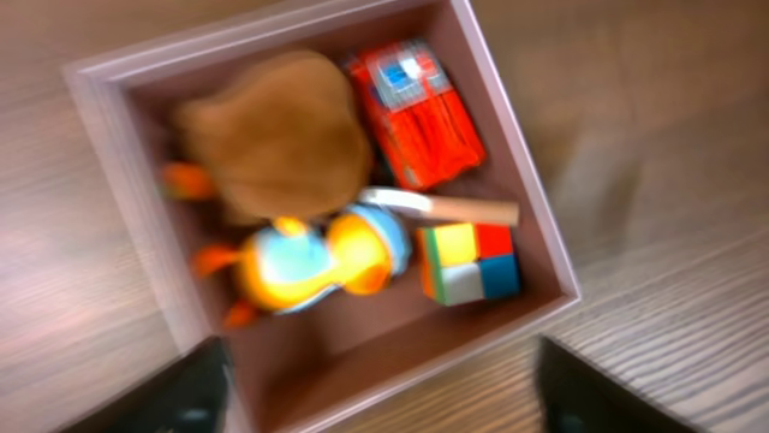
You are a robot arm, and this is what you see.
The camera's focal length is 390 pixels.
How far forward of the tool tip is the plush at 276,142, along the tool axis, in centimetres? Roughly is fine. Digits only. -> 12
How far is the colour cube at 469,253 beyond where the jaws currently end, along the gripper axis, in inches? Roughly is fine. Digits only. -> 5
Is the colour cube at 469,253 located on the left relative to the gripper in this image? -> no
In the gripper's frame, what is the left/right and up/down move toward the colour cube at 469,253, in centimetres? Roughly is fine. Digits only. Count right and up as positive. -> 5, -5
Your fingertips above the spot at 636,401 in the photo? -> yes
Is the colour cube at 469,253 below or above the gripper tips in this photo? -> above
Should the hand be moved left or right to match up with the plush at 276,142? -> left
